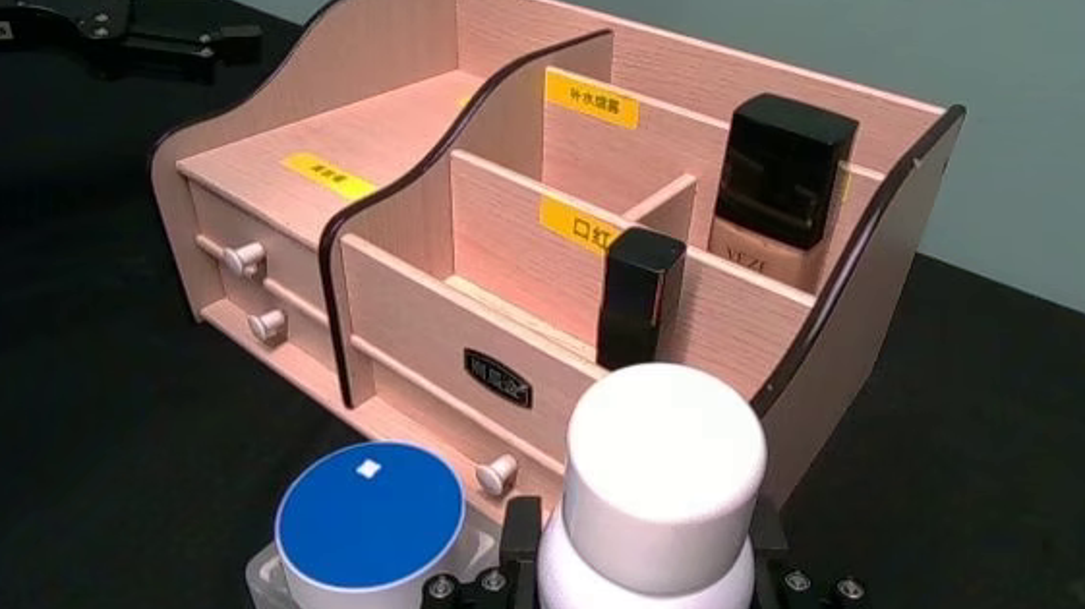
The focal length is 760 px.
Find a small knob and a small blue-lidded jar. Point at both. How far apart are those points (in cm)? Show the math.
Small knob: at (496, 476), depth ≈ 27.3 cm
Small blue-lidded jar: at (370, 521), depth ≈ 21.9 cm
Difference across the image ≈ 2.9 cm
Depth difference = 27.3 - 21.9 = 5.4 cm
Straight-line distance = sqrt(difference across the image^2 + depth difference^2) = sqrt(2.9^2 + 5.4^2) = 6.1 cm
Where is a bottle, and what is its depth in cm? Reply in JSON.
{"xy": [645, 563], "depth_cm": 12.1}
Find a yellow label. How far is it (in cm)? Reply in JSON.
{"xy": [590, 99], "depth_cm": 32.8}
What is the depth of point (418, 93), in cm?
40.9
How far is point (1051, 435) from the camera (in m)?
0.34
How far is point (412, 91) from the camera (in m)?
0.41
